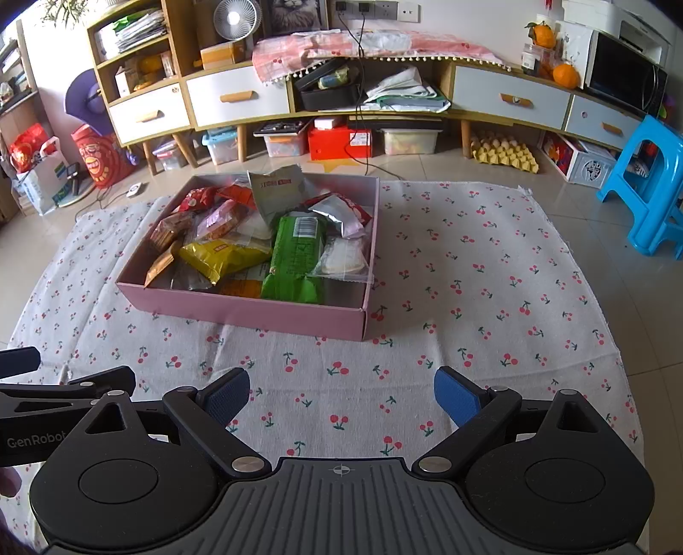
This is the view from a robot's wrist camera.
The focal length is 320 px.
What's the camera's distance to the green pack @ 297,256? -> approximately 27.4cm
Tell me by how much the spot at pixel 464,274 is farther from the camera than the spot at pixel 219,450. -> approximately 25.6cm
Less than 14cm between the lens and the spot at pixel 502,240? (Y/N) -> N
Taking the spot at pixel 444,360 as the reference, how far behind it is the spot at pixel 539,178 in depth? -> approximately 76.2cm
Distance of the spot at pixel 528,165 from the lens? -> approximately 102.9cm
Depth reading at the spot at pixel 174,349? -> approximately 26.7cm
